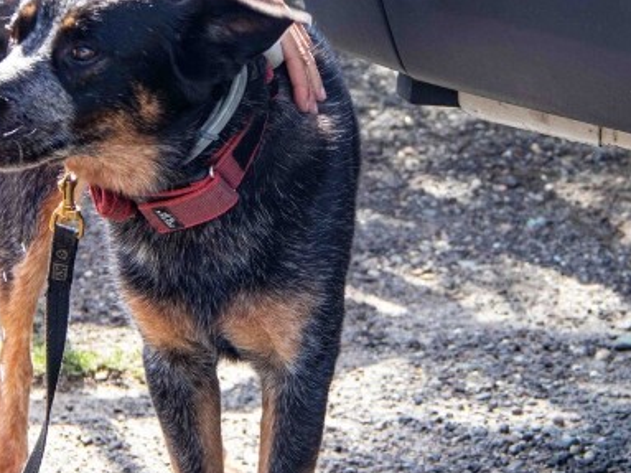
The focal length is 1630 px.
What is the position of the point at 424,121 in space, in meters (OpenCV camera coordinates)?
(0.37, -0.39, 5.49)

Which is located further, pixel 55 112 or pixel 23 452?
pixel 23 452

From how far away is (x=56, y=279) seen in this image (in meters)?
2.69

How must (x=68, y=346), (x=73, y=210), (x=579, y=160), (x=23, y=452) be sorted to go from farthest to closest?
1. (x=579, y=160)
2. (x=68, y=346)
3. (x=23, y=452)
4. (x=73, y=210)

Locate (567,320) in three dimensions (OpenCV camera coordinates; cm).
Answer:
(63, 21, 415)

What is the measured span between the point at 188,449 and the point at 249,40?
2.57ft

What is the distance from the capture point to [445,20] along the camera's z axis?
2.79 metres

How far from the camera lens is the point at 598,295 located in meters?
4.30

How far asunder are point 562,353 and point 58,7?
1.64m

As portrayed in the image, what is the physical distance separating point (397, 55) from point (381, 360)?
1185 mm

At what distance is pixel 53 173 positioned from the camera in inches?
132

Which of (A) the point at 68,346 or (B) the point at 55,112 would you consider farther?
(A) the point at 68,346

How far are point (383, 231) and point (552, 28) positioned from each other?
2.16m

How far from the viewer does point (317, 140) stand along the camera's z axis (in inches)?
118

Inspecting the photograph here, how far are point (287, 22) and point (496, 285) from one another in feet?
6.35

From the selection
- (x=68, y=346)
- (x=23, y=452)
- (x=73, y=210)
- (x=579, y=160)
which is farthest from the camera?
(x=579, y=160)

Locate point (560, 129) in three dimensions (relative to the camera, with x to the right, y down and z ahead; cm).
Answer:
(44, -19, 292)

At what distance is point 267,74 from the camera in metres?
2.91

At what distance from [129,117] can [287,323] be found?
1.52 feet

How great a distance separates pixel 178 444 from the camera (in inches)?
118

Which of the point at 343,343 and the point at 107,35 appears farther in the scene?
the point at 343,343

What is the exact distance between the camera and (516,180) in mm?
5037

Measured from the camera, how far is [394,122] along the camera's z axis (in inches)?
217
